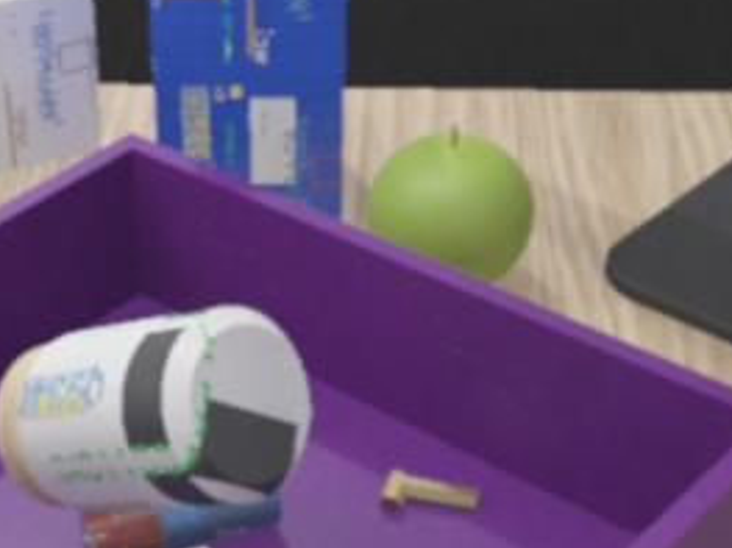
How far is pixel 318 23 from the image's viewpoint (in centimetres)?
80.6

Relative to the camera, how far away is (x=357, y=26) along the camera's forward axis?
1.204 metres

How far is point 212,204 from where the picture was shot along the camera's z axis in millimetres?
755

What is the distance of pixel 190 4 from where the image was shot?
0.798 meters

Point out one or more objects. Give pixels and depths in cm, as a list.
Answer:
- hex key (427, 493): 69.7 cm

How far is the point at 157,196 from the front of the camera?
0.775 m

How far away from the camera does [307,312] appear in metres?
0.748

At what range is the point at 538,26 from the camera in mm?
1203
